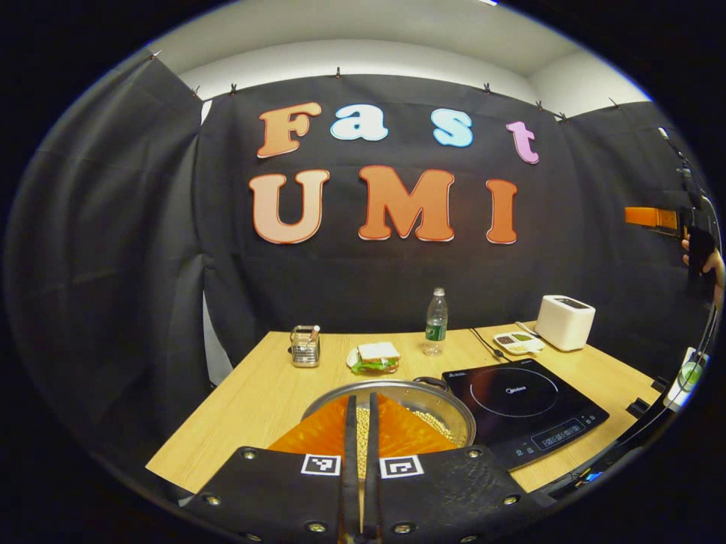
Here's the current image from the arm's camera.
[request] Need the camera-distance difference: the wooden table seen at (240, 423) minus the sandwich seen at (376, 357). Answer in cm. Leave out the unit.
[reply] -24.6
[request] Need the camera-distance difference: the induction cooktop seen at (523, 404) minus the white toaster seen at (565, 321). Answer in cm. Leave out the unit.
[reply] -22.4
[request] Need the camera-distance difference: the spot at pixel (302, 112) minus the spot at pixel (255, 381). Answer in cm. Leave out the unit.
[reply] 27.4
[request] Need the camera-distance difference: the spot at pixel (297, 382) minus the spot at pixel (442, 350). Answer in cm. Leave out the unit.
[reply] -14.7
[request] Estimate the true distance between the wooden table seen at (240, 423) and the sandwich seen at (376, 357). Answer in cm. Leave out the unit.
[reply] 37.5
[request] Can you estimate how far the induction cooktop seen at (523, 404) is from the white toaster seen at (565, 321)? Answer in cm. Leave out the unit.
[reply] 40.6
